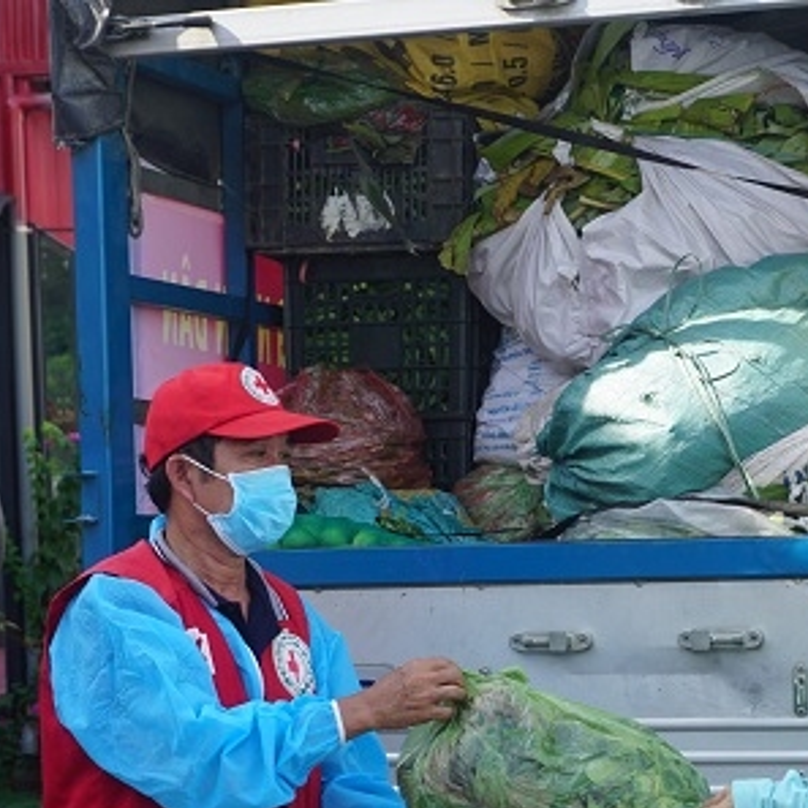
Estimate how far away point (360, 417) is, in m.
5.05
